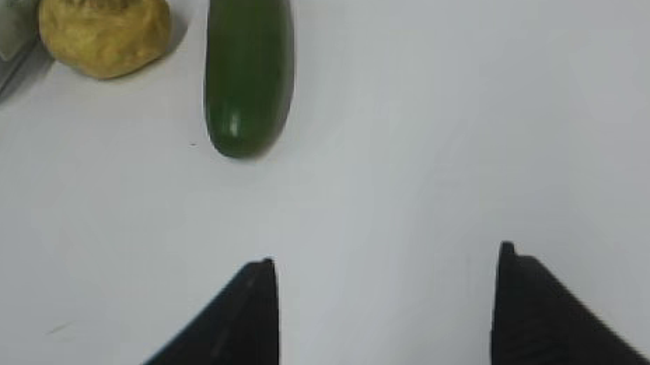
The gripper tips — how far from the yellow pear at (104,18)? In centimeters, please.
approximately 33.9 cm
The gripper tips — how far from the cucumber at (247,94)? In centimeters, please.
approximately 28.3 cm
